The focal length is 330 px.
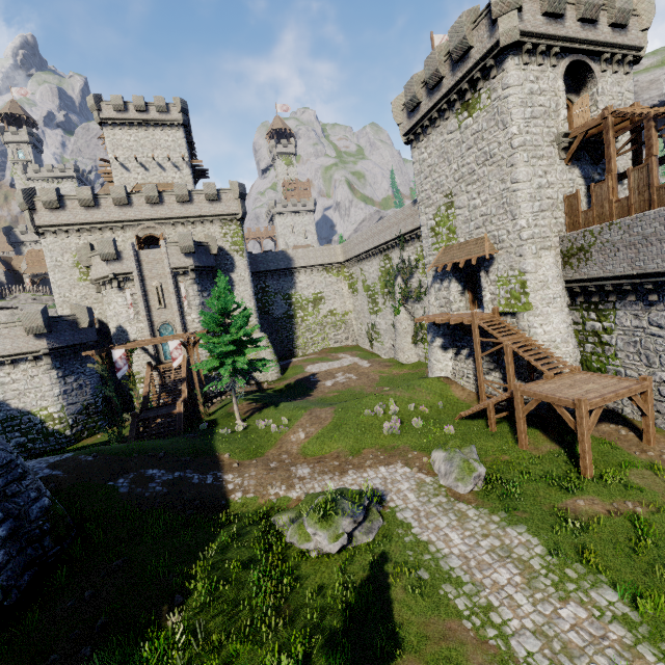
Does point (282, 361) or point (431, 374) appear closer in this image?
point (431, 374)

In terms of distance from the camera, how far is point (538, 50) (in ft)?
58.2

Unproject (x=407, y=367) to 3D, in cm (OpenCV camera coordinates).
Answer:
(807, 373, 3562)

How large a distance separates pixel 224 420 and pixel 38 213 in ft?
93.6

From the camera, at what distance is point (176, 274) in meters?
34.0

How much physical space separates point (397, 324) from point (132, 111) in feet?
146

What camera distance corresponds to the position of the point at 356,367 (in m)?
38.7

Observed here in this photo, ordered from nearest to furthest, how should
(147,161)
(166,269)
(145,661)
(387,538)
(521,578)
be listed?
(145,661)
(521,578)
(387,538)
(166,269)
(147,161)

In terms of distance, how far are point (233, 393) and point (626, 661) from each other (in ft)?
73.8

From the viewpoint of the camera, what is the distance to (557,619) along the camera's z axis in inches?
332

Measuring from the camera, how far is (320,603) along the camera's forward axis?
975 centimetres

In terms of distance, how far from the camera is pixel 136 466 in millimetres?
16984

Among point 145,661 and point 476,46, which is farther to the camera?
point 476,46

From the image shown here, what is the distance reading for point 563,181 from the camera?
19.0 metres

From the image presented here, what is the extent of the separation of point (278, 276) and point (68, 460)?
35.5 meters

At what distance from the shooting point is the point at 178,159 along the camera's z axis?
46250 mm

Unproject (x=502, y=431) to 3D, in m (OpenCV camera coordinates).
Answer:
(9.21, 5.38, 18.03)

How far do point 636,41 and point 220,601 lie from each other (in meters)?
34.2

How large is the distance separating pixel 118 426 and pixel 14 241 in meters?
79.9

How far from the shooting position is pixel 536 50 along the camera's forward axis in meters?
17.8

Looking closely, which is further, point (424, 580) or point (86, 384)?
point (86, 384)

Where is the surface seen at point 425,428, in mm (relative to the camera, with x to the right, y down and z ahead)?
(5476, 5659, 19578)

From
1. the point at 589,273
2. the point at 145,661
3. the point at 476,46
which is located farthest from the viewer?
the point at 476,46
